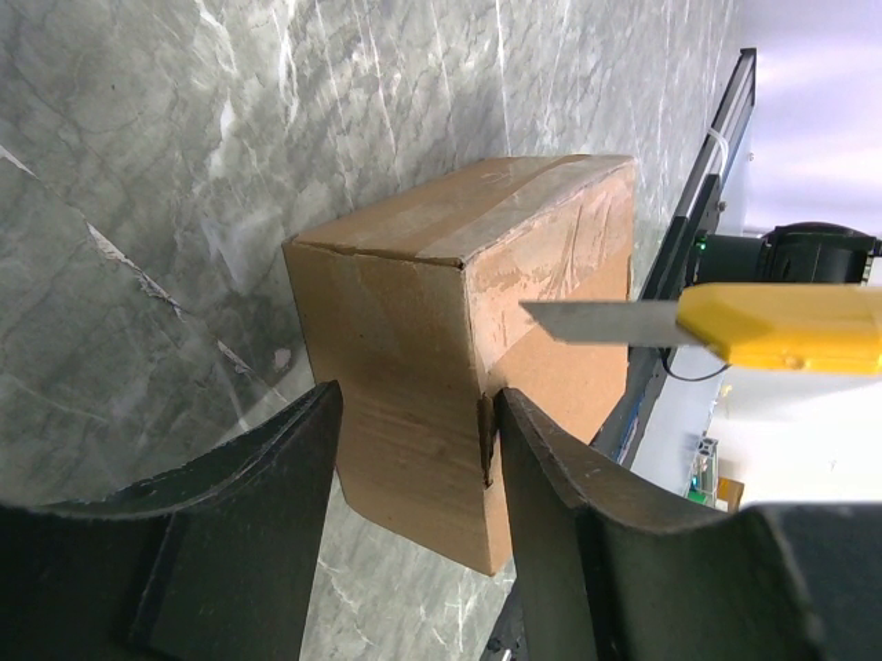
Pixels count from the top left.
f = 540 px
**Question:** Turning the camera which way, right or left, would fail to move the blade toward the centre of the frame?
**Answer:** left

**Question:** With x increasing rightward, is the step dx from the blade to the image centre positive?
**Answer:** no

